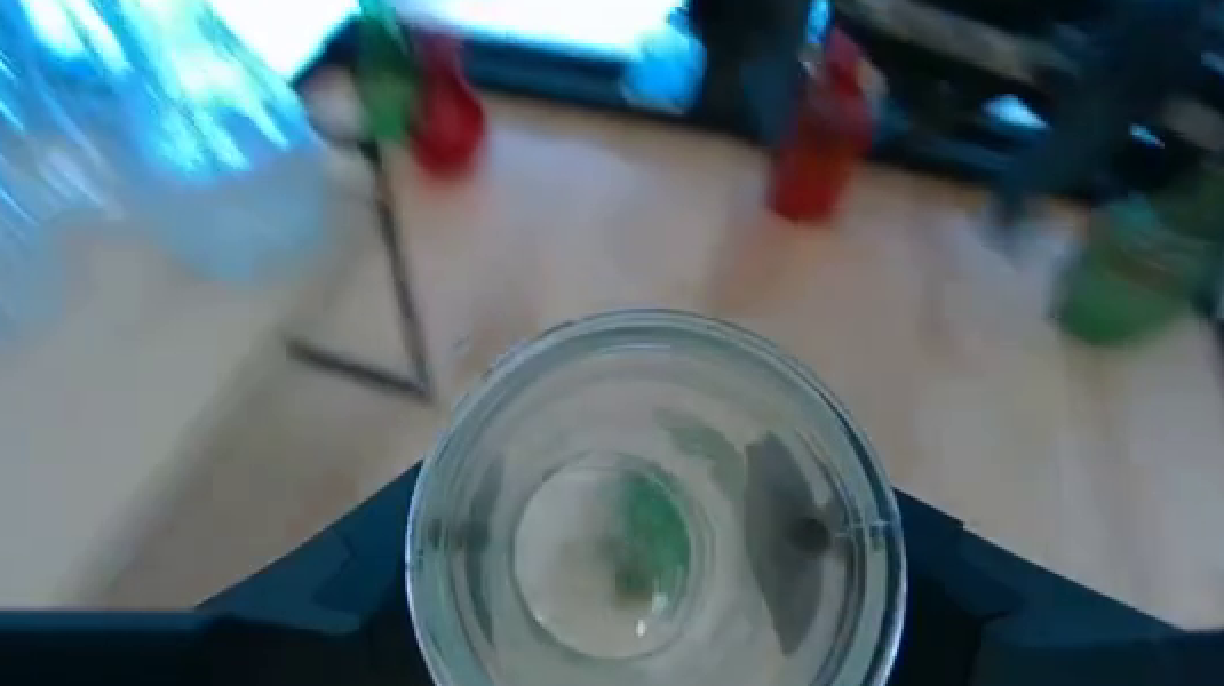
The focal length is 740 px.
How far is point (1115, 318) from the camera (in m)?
0.452
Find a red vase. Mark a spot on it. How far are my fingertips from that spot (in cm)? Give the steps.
Where the fingertips would meet: pixel (617, 464), depth ≈ 11.0 cm
Red vase: pixel (447, 129), depth ≈ 56.2 cm
Forward = object depth - fingertip depth = 56.2 - 11.0 = 45.2 cm
Right of the fingertips ≈ -8.7 cm
Down from the fingertips ≈ -17.5 cm
Straight-line distance = √(forward² + right² + down²) = √(45.2² + (-8.7)² + (-17.5)²) = 49.2 cm
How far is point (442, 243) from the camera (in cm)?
53.1
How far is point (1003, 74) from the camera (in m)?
0.239
